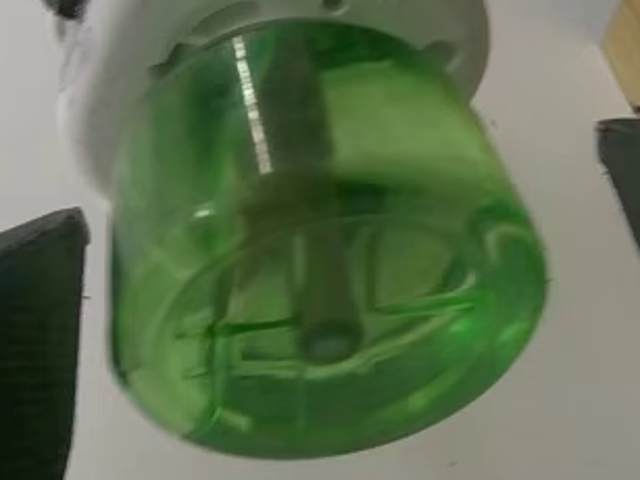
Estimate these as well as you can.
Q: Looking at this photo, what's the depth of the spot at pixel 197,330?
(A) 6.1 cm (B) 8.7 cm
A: (B)
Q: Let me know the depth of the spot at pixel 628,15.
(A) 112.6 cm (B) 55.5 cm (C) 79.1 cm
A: (B)
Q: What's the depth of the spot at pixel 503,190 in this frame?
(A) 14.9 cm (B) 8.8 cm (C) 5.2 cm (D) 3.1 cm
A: (B)
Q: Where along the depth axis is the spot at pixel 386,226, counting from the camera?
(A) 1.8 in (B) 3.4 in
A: (B)
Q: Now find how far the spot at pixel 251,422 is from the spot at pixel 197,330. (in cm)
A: 1.8 cm
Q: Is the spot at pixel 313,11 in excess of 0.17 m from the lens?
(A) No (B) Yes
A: (A)
